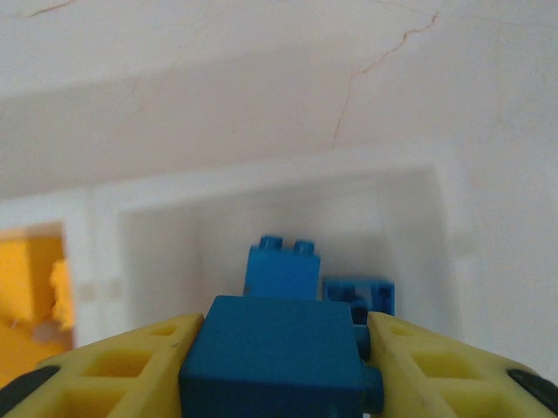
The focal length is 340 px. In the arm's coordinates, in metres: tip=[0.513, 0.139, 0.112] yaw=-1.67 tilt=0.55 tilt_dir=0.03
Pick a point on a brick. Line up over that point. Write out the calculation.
Brick: at (270, 353)
Where the gripper would land: (282, 331)
Gap right in the image ~ -0.002 m
Gap up in the image ~ 0.000 m
Image right, in the arm's axes = (cos(yaw), sin(yaw)) = (cos(-1.67), sin(-1.67)) = (-0.099, -0.995)
Image up, in the arm's axes = (-sin(yaw), cos(yaw)) = (0.995, -0.099)
Move = gap right * image right + gap up * image up = -0.002 * (-0.099, -0.995) + 0.000 * (0.995, -0.099) = (0.000, 0.002) m
Goal = tip + move = (0.513, 0.139) + (0.000, 0.002) = (0.513, 0.141) m
Distance to move = sqrt(0.000**2 + 0.002**2) = 0.002 m
Lined up to begin with (within 0.02 m)? 0.002 < 0.02, so yes
